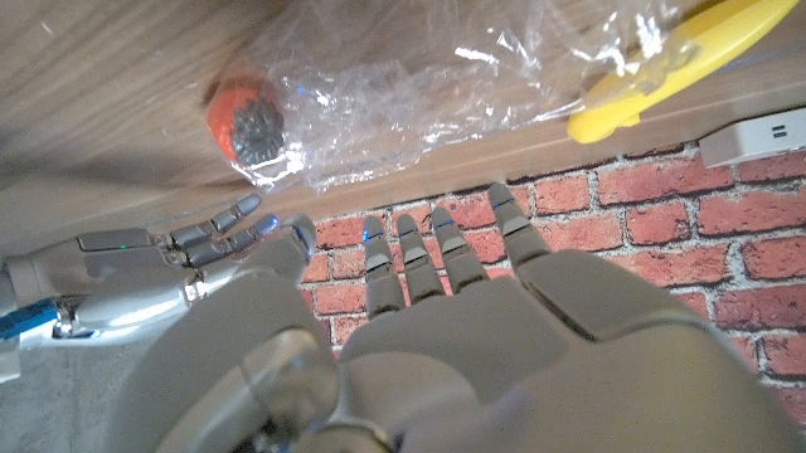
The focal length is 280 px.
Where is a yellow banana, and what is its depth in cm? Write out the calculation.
Position in the image: (681, 57)
Endpoints: (665, 40), (693, 82)
Span in pixels = sqrt((693 - 665)**2 + (82 - 40)**2) = 50 px
Actual span ~ 3.1 cm
Depth = focal length * actual span / span in pixels = 280 * 3.1 / 50 = 17.4 cm
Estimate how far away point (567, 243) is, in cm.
51.2
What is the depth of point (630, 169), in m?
0.48
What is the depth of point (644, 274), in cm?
47.8
